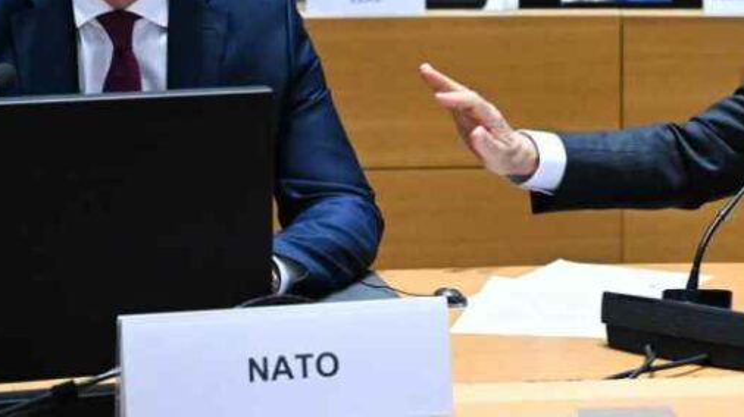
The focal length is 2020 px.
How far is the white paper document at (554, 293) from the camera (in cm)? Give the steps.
Opposite edges: (453, 331), (684, 273)
Physical size ≈ 29.8 cm
Apparent size = √((684 − 453)² + (331 − 273)²) = 238 px
Distance = focal length × physical size ÷ apparent size = 2020 × 29.8 ÷ 238 = 252.9 cm
